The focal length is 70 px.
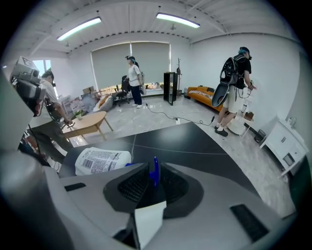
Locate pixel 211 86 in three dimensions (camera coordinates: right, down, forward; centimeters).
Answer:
(219.3, -155.2, 226.8)

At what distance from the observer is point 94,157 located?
0.12 meters

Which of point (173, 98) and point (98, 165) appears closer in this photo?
point (98, 165)

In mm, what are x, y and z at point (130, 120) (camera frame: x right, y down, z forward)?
(-620, -121, 1742)

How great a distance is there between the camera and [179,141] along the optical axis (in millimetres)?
202

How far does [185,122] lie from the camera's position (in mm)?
1594

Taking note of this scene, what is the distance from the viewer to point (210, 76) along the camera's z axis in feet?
7.14

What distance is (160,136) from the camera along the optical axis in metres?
0.22

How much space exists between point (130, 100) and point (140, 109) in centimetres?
120.3

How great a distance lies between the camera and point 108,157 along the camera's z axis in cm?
12.0

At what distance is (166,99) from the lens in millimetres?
2751

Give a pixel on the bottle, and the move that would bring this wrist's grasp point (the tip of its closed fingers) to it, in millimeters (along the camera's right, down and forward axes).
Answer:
(102,160), offset (-91, 12, 5)

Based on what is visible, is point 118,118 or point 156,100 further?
point 156,100

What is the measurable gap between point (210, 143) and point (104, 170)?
0.26 m

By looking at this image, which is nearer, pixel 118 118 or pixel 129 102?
pixel 118 118

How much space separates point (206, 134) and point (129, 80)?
2428 mm

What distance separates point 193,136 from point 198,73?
381.9cm

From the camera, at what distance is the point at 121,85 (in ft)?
8.37
